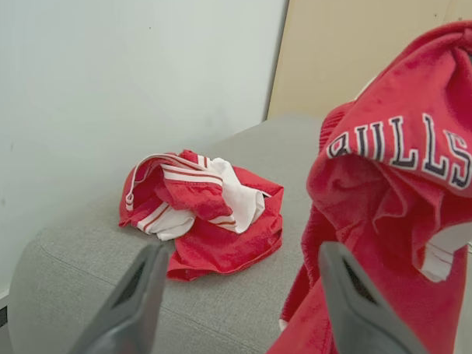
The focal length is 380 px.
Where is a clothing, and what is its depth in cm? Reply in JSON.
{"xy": [197, 202], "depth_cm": 42.5}
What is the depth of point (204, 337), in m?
0.389
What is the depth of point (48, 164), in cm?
73.2
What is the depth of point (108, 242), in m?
0.467
